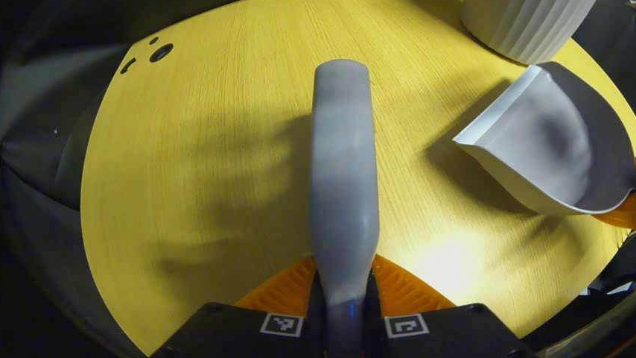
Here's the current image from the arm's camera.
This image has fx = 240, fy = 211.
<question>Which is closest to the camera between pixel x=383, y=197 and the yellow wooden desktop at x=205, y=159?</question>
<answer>Looks like pixel x=383, y=197.</answer>
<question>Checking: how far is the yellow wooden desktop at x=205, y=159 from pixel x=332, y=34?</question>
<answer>Roughly 23.8 cm in a straight line.</answer>
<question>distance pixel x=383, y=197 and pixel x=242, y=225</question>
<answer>About 13.0 cm.</answer>
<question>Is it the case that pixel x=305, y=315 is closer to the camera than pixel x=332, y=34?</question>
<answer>yes</answer>
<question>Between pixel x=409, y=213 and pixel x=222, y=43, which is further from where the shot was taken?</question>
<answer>Pixel x=222, y=43 is further.</answer>
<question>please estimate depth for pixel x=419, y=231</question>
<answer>18.9 cm from the camera.</answer>
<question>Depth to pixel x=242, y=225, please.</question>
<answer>Approximately 20.9 cm.</answer>
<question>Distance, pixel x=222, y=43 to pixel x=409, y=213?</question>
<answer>Estimated: 35.8 cm.</answer>
